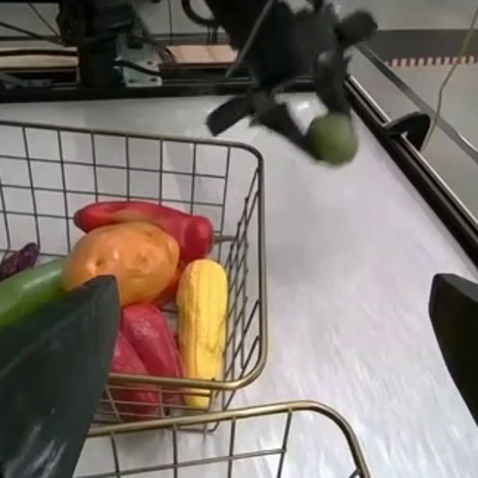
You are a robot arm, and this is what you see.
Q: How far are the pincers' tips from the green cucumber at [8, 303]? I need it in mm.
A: Around 288 millimetres, I'd say.
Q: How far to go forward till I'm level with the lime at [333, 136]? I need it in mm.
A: 341 millimetres more.
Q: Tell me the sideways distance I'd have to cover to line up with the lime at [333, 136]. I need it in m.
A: Looks like 0.08 metres right.
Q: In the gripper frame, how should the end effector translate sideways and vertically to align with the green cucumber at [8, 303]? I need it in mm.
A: Move 170 millimetres left and 121 millimetres down.
